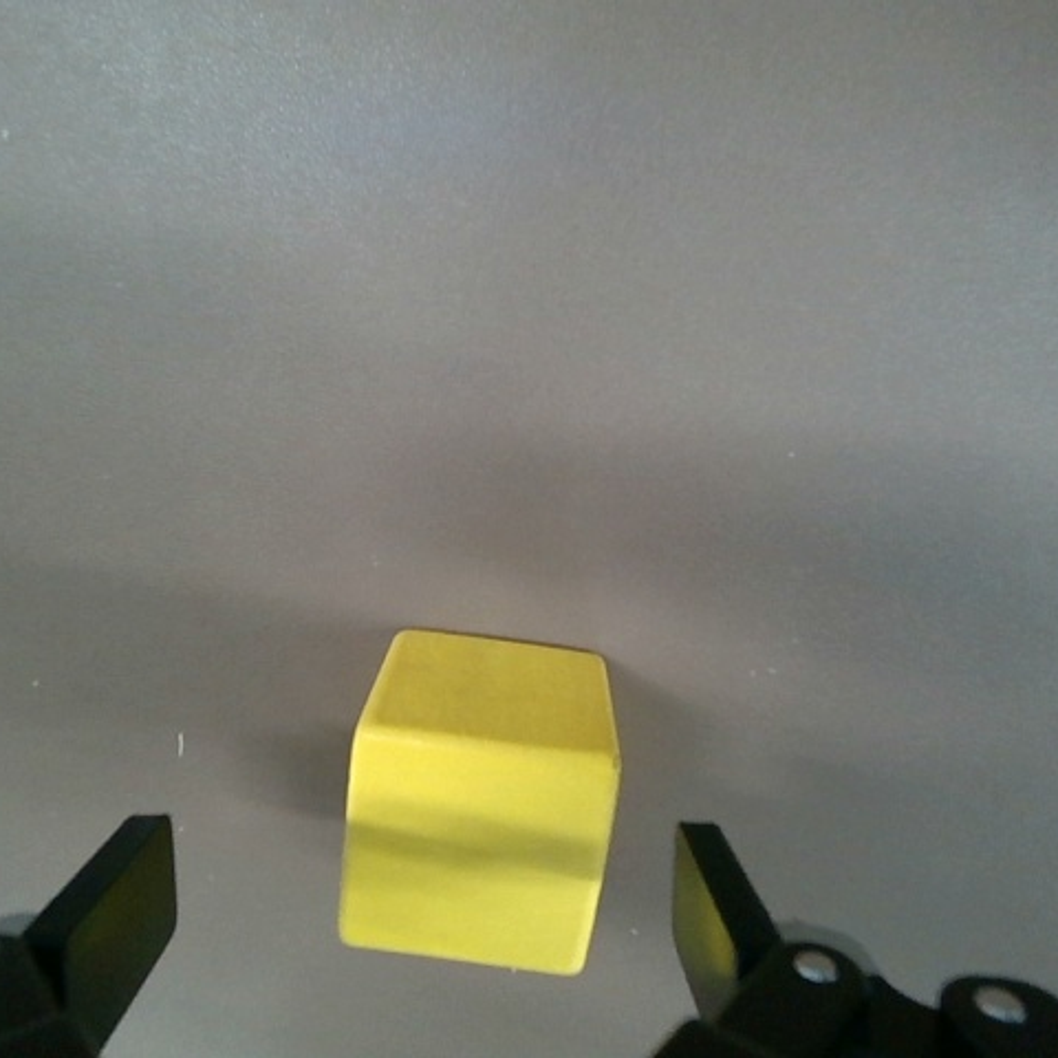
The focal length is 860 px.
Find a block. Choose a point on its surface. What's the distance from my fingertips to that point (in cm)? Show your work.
Where the fingertips would meet: pixel (432, 843), depth ≈ 16.4 cm
Block: pixel (486, 750), depth ≈ 15.3 cm
Forward = object depth − fingertip depth = 15.3 − 16.4 = -1.1 cm
Right of the fingertips ≈ 1.0 cm
Down from the fingertips ≈ -2.1 cm
Distance = √(forward² + right² + down²) = √((-1.1)² + 1.0² + (-2.1)²) = 2.6 cm
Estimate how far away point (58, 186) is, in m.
0.180
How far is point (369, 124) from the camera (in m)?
0.172
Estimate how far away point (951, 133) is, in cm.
16.4
